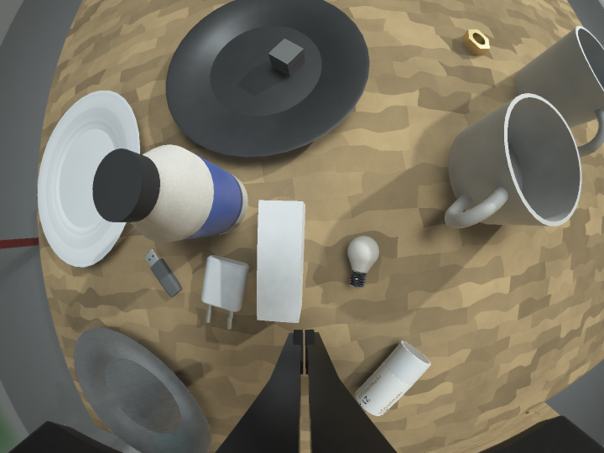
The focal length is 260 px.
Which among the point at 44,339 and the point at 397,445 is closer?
the point at 397,445

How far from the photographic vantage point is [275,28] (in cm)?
19.2

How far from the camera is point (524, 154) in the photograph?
0.171m

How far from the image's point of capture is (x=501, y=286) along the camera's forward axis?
0.190 meters

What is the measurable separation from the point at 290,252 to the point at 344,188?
70 millimetres

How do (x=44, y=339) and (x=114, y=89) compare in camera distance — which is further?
(x=44, y=339)

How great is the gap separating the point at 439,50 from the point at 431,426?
38.8 centimetres

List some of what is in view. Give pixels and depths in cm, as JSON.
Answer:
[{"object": "block", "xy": [280, 260], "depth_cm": 16.2}, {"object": "battery", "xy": [392, 379], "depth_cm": 16.8}, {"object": "mug", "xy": [533, 164], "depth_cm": 16.4}, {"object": "USB stick", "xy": [163, 273], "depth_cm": 19.8}, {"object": "charger", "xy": [224, 285], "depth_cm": 18.8}, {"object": "bulb", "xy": [361, 258], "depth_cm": 17.5}]

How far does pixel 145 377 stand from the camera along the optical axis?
0.208 metres

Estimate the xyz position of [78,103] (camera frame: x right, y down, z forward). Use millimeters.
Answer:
(-257, -141, 195)

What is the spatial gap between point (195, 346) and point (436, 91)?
0.318m

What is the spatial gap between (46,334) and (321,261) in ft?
7.513

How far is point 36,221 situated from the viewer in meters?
1.118

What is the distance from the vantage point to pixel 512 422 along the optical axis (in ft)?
1.148

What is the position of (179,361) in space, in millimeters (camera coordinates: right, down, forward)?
(-118, 131, 209)

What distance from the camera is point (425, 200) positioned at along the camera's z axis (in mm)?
193

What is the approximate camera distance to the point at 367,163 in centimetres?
19.5
